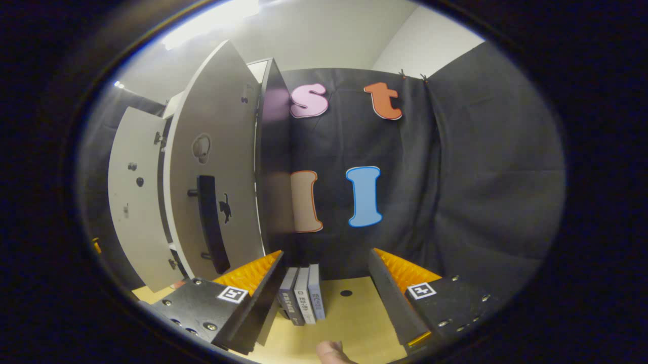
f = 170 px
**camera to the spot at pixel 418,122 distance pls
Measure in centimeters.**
Approximately 70.4 centimeters.

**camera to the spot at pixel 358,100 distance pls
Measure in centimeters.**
Approximately 71.8 centimeters.

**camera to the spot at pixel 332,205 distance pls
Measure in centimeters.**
Approximately 74.8 centimeters.

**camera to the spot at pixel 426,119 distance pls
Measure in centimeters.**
Approximately 69.3 centimeters.

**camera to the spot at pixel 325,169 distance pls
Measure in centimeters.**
Approximately 73.7 centimeters.

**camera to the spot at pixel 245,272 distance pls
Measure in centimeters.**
Approximately 9.5 centimeters.

